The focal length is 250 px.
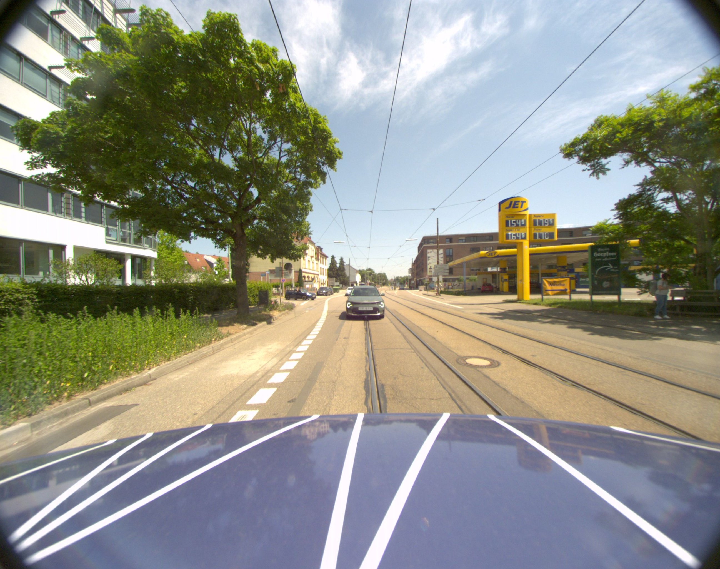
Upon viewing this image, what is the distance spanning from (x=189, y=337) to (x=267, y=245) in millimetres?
7685

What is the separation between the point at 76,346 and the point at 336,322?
833 cm

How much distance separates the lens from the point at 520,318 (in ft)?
39.2

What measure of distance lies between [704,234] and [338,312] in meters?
16.7

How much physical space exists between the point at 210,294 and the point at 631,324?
64.1 ft

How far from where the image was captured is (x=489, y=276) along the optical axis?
49.2m

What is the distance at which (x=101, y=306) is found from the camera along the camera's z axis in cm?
853

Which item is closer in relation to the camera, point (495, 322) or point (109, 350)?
point (109, 350)

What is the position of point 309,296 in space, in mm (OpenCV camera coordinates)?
(-5906, 1050, 28576)

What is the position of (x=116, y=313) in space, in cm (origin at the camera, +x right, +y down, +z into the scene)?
(-899, 96, 928)

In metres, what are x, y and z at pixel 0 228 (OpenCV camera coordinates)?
(-16.75, -2.72, 11.72)

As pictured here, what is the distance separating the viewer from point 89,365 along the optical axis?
413 centimetres

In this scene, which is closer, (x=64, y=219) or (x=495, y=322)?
(x=495, y=322)

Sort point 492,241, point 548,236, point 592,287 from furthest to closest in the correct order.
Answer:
1. point 492,241
2. point 548,236
3. point 592,287

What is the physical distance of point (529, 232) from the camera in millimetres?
19067

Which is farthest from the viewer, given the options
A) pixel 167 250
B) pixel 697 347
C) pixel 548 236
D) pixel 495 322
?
pixel 167 250

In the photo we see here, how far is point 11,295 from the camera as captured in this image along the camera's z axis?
250 inches

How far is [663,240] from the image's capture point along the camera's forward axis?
11214 mm

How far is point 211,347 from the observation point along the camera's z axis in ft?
23.1

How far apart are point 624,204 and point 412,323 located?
41.7 ft

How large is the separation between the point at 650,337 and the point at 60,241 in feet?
87.0

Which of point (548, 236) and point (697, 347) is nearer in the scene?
point (697, 347)

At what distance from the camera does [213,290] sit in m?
14.8
